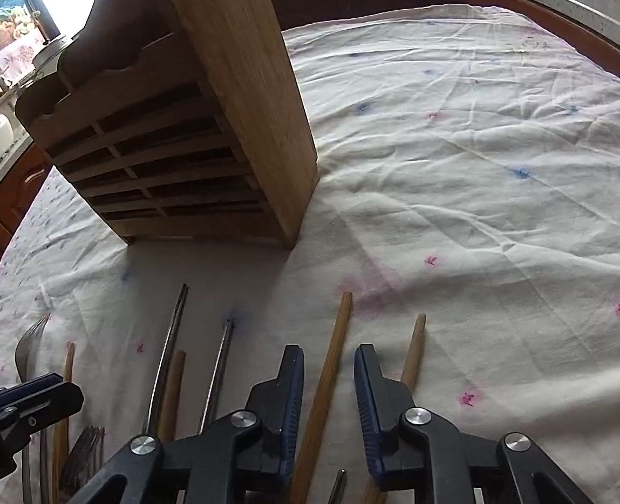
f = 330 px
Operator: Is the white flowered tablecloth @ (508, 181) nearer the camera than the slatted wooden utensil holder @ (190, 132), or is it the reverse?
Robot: The slatted wooden utensil holder
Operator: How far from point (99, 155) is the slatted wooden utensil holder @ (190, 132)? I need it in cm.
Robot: Approx. 6.5 cm
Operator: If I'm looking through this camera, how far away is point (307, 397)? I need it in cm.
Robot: Approx. 11.5 cm
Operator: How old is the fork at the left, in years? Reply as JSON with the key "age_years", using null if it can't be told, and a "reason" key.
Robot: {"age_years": null, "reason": "The photo can't show how old the fork is."}
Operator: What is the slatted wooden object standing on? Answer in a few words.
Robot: on a wrinkled tablecloth
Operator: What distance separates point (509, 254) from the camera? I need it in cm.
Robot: Approx. 12.3 cm
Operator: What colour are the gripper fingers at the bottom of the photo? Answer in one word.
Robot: Black
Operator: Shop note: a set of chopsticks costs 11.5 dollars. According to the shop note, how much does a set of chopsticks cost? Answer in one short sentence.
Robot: A set of chopsticks costs 11.5 dollars.
